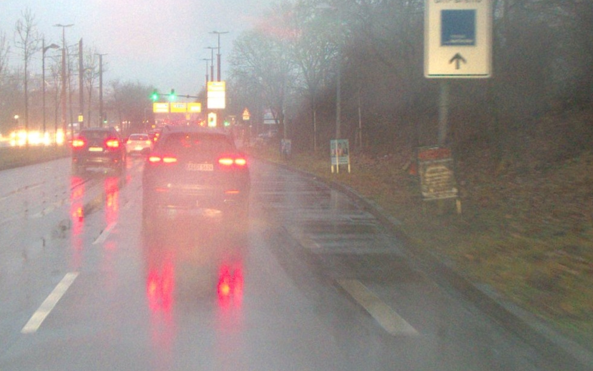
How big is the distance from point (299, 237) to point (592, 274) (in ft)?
22.6

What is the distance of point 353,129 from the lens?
55.9ft

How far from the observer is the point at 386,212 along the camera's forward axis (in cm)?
1711

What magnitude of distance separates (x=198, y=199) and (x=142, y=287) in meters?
1.63

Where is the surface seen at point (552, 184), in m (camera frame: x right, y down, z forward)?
(4.78, -0.03, 18.86)

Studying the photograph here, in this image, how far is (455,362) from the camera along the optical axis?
55.4ft

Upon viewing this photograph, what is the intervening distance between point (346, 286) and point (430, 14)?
467 cm

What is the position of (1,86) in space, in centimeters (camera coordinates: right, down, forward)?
(-1272, -407, 4103)

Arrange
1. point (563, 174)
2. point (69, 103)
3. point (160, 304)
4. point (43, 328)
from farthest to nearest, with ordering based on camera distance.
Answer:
1. point (69, 103)
2. point (563, 174)
3. point (160, 304)
4. point (43, 328)

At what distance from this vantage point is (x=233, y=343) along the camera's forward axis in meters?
15.8

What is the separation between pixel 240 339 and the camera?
15878mm

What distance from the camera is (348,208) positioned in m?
16.9

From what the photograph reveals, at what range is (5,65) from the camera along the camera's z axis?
1615 inches

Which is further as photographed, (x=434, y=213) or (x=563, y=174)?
(x=563, y=174)

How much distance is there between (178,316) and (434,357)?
444cm

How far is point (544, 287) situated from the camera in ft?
30.7

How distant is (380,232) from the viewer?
55.7 ft

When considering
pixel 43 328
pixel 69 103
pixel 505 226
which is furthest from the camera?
pixel 69 103

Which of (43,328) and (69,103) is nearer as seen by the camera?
(43,328)

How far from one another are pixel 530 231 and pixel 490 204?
3133mm

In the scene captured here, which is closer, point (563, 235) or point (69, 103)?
point (563, 235)

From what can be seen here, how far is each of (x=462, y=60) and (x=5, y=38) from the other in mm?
28665

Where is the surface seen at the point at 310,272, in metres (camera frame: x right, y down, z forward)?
(0.21, 1.33, 15.89)
